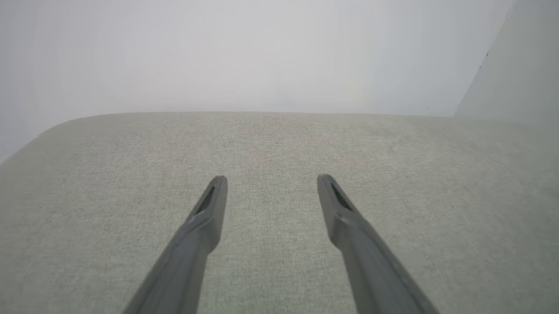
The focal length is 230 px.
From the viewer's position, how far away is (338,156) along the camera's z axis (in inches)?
12.42

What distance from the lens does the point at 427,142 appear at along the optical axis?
0.367 meters

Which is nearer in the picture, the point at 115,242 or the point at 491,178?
the point at 115,242

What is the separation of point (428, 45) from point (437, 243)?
57.5 cm

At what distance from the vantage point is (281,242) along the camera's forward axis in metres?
0.208

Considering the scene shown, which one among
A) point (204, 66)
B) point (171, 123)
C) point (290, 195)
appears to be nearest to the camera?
point (290, 195)

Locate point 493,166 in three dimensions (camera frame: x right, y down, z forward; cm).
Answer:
(31.2, 1.5, 33.0)

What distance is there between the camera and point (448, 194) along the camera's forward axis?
0.891 feet

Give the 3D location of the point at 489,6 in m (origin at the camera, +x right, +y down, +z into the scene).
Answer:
(0.536, -0.384, 0.546)

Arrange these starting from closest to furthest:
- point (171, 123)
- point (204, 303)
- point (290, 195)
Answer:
point (204, 303) → point (290, 195) → point (171, 123)

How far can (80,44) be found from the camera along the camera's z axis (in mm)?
444

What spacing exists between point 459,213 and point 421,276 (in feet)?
0.331

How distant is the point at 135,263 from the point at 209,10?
0.469 meters

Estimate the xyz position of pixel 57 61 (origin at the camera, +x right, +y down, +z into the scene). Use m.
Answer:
(-0.480, -0.206, 0.452)

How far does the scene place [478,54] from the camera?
2.054 feet

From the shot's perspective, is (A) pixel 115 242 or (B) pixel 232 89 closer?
(A) pixel 115 242

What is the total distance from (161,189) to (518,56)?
39.73 inches

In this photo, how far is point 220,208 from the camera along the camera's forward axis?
9.1 centimetres

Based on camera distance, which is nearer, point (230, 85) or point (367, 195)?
point (367, 195)

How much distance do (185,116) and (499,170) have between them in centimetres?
50.4

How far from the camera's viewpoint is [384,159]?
1.036ft

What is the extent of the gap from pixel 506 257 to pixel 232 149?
1.045ft

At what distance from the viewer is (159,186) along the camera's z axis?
25.1 centimetres
